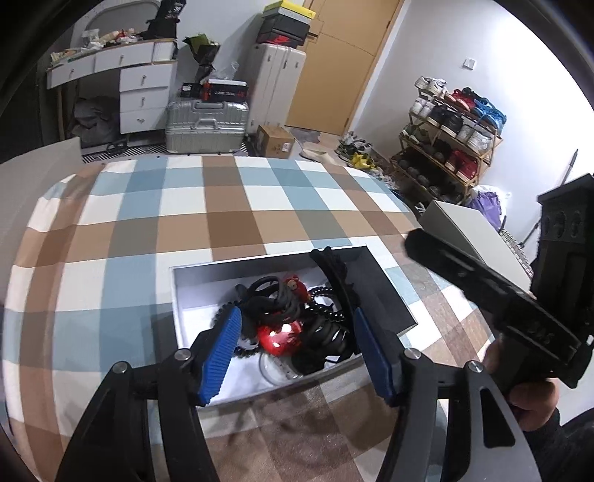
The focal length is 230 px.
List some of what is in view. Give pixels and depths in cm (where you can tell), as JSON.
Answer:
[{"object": "shoe rack", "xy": [449, 148], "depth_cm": 114.0}, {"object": "white desk", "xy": [141, 85]}, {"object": "black beaded bracelet", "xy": [327, 308]}, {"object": "long black clip", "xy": [334, 274], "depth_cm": 18.2}, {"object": "pale box lid", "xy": [457, 223], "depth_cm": 40.7}, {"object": "open grey box", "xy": [260, 261], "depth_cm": 17.7}]

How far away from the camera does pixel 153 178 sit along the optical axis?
0.963 feet

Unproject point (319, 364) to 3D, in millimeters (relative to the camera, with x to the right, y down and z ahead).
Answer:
(18, 89, 167)

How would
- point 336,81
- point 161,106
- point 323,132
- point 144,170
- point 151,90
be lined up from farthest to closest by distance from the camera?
point 323,132, point 336,81, point 161,106, point 151,90, point 144,170

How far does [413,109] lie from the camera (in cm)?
118.2

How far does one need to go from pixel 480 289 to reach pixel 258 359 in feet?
0.558

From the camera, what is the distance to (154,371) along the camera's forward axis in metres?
0.064

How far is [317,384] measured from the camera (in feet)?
0.582

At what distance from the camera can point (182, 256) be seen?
0.224m

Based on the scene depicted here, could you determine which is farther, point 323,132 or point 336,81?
point 323,132

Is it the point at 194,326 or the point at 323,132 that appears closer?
the point at 194,326

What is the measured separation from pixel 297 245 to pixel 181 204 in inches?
6.53

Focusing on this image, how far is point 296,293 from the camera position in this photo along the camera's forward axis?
209 mm

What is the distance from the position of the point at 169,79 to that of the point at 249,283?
147.0 cm

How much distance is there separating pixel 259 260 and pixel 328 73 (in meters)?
2.213

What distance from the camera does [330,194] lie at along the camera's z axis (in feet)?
1.302

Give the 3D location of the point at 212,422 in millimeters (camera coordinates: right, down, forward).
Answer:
(-65, 130, 131)

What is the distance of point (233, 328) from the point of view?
102 mm
